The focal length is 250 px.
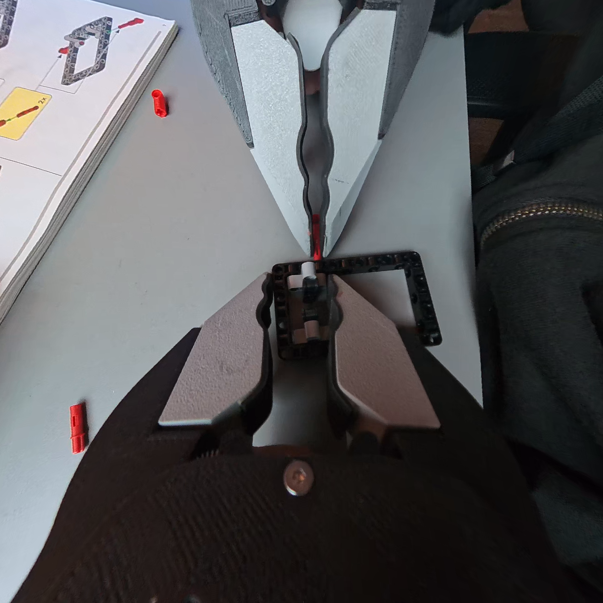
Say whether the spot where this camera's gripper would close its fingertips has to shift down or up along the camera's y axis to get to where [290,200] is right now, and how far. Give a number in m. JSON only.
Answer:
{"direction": "up", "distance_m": 0.037}

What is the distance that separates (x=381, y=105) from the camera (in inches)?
4.27

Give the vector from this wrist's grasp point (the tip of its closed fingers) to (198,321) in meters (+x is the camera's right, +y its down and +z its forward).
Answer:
(-0.060, 0.027, -0.003)

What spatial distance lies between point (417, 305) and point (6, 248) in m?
0.25

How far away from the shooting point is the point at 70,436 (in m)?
0.13

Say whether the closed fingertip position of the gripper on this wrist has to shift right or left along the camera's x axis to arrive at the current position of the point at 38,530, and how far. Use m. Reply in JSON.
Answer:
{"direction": "left", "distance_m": 0.128}

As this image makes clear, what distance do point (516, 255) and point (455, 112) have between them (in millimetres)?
136

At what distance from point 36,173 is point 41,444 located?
16.6cm

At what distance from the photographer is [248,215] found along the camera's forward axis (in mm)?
165

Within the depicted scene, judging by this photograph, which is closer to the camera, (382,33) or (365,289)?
(382,33)

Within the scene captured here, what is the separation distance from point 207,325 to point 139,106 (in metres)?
0.20

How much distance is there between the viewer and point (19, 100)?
18.0 centimetres

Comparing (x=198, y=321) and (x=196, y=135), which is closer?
(x=198, y=321)

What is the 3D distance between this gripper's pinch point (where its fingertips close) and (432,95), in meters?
0.17

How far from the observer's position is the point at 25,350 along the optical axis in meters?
0.14

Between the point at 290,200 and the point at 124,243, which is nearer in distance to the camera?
the point at 290,200

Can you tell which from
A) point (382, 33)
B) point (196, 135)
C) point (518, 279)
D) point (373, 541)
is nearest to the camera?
point (373, 541)

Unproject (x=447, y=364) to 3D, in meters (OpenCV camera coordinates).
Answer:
(0.083, 0.036, 0.143)

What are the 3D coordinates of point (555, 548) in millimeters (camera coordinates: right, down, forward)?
(109, 106, 109)

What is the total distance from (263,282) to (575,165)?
6.09 inches

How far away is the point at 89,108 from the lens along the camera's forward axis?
17.8cm

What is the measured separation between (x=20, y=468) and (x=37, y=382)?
0.138 feet

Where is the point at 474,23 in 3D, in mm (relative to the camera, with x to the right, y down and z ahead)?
(664, -1067, 970)

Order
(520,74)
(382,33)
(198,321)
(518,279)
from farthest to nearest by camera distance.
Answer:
1. (520,74)
2. (198,321)
3. (518,279)
4. (382,33)

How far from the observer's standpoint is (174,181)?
0.17m

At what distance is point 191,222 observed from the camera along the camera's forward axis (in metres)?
0.16

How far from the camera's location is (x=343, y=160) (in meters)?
0.12
